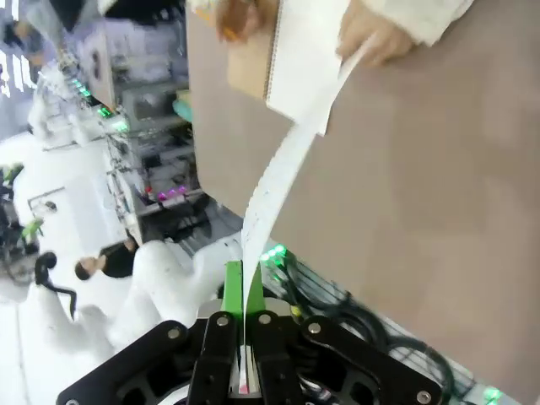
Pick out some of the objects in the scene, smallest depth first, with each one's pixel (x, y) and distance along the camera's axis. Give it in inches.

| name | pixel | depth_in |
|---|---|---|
| white spiral notebook | [304, 61] | 16.6 |
| brown cardboard notebook cover | [250, 63] | 20.5 |

